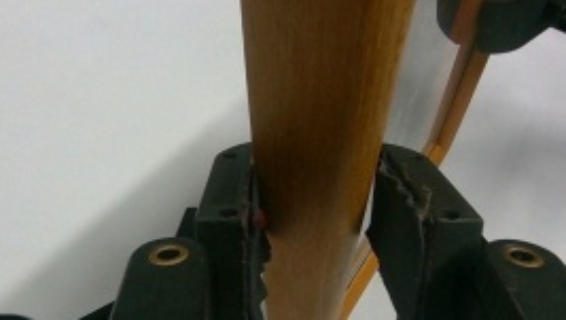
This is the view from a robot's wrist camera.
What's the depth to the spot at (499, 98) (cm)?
Approximately 35.0 cm.
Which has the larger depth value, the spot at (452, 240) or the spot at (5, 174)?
The spot at (5, 174).
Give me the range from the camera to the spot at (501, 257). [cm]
Approximately 6.8 cm.
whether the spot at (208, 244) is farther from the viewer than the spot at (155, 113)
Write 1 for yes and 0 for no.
0
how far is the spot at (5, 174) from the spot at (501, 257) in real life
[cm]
Approximately 23.9 cm.
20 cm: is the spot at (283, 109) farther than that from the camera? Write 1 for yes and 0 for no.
0
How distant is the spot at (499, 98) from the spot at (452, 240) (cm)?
Approximately 31.9 cm.
